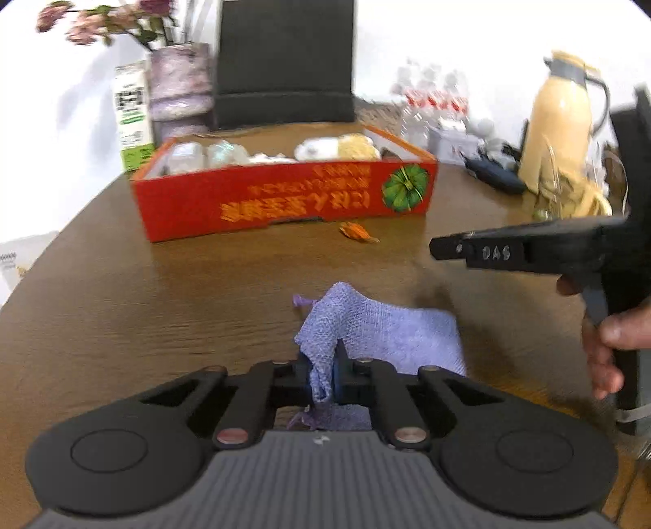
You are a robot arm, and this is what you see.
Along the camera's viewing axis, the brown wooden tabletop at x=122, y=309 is 0.204 m out.
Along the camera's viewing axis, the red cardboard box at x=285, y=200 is 0.293 m out.
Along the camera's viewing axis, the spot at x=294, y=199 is 0.296 m out.
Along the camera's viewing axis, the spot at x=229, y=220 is 0.291 m out.
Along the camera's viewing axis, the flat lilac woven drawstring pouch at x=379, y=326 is 0.191 m out.
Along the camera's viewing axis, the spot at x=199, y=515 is 0.034 m out.
